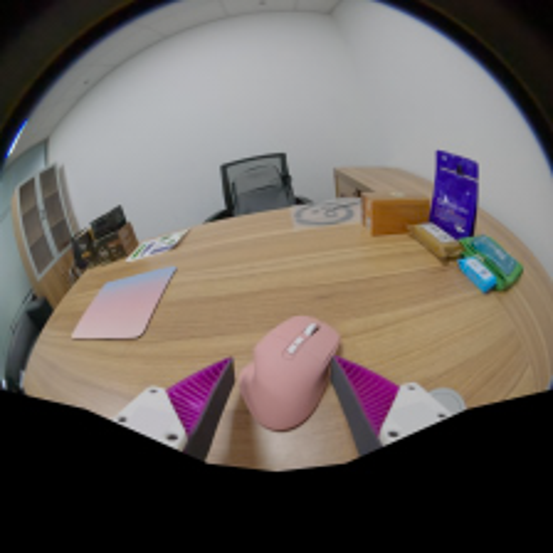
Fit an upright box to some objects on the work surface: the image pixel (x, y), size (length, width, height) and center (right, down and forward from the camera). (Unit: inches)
pink computer mouse: [287, 376]; [4.2, 2.8, 1.8]; [0.6, 3.4, 7.1] in

